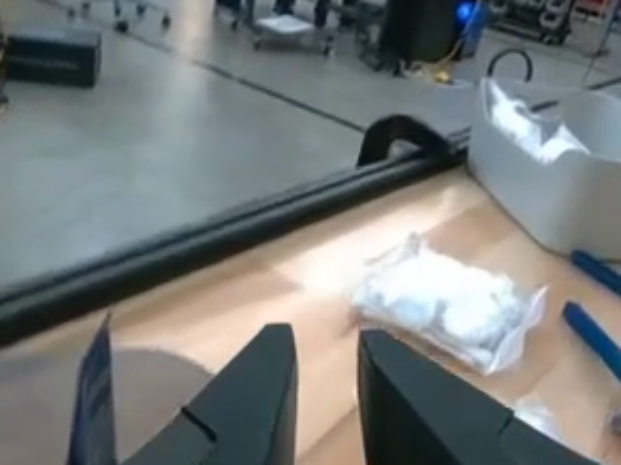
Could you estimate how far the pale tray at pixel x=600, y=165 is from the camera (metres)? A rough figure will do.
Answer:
0.48 m
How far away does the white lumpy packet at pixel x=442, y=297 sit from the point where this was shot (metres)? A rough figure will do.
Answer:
0.39 m
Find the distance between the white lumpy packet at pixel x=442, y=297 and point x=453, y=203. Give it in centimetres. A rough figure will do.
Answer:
20 cm
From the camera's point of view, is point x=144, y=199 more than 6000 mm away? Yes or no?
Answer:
no
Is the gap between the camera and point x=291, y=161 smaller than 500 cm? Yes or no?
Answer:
yes
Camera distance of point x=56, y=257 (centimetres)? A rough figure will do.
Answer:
191 cm
